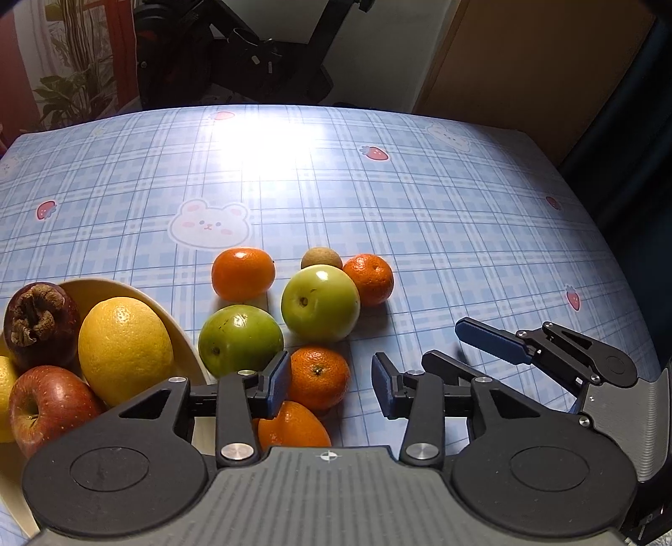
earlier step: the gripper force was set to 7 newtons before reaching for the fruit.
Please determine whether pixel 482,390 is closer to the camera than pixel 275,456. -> no
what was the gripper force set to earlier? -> 7 newtons
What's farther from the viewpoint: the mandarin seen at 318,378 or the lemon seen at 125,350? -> mandarin
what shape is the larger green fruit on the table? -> it's round, almost like a ball.
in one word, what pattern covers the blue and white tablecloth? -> plaid
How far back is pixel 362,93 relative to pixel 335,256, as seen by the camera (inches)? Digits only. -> 31.5
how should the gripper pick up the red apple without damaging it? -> close the jaws slowly and grip it gently so it doesn't bruise.
